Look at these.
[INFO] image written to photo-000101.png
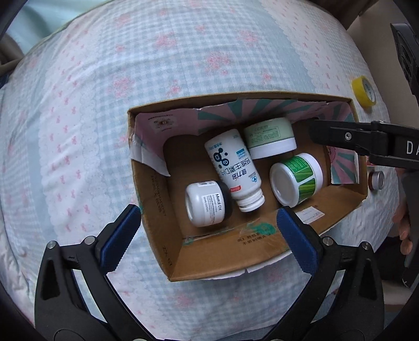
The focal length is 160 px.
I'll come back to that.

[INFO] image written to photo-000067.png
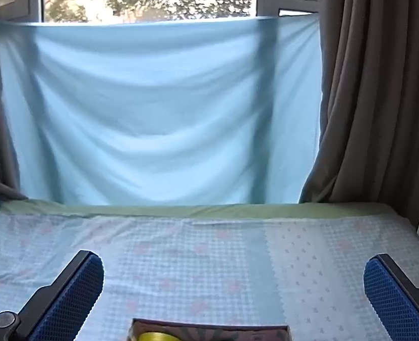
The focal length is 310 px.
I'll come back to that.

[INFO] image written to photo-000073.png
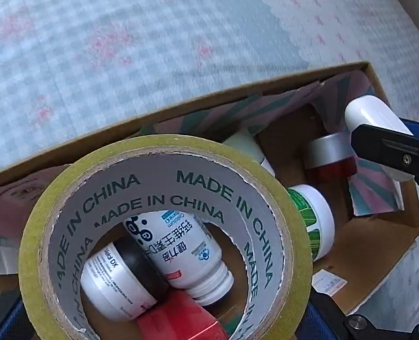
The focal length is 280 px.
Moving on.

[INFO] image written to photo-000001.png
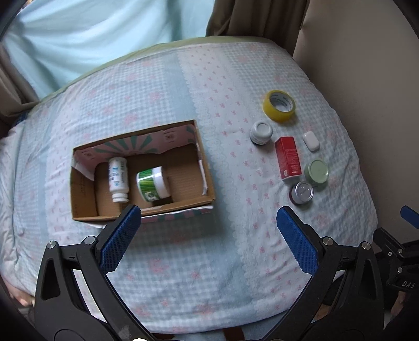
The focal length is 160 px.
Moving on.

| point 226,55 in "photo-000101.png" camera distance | 241 millimeters |
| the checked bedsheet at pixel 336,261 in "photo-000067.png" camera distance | 786 millimeters |
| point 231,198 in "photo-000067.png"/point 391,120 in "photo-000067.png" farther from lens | point 231,198 in "photo-000067.png" |
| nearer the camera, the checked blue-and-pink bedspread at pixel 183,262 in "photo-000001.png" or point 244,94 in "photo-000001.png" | the checked blue-and-pink bedspread at pixel 183,262 in "photo-000001.png" |
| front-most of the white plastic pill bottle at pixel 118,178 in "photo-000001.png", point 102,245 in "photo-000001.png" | point 102,245 in "photo-000001.png" |
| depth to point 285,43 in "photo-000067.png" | 1003 millimeters |
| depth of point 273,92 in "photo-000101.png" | 144 millimeters |
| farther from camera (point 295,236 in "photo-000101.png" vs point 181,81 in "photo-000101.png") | point 181,81 in "photo-000101.png" |
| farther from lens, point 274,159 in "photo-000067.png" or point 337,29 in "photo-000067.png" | point 274,159 in "photo-000067.png" |
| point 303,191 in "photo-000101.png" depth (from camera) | 179 millimeters |
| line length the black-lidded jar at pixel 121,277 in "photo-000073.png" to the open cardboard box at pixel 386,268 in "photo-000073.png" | 201 millimeters |
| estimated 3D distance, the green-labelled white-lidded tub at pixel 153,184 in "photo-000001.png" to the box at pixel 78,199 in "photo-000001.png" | 194 millimeters |
